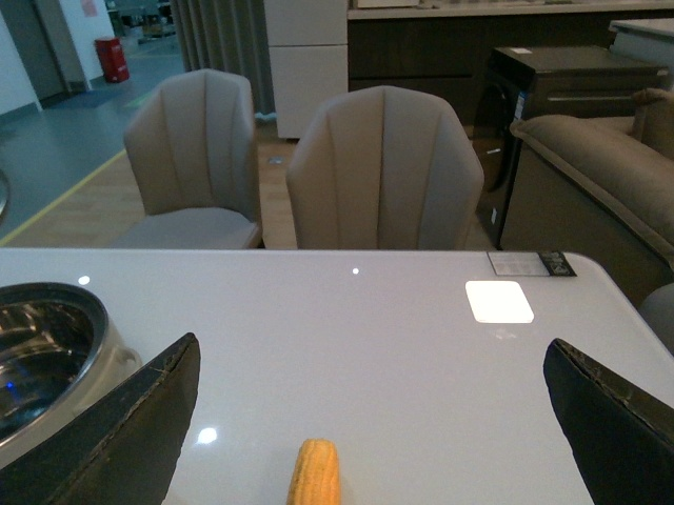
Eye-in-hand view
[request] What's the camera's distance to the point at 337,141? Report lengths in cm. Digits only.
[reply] 103.7
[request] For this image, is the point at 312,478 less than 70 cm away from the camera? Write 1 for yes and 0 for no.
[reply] 1
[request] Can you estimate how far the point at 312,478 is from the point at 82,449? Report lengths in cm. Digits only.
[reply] 34.7
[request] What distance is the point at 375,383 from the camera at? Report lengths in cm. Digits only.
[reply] 53.5
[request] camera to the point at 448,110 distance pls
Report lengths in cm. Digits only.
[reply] 101.4
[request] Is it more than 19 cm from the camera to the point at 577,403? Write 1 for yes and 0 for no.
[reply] 0
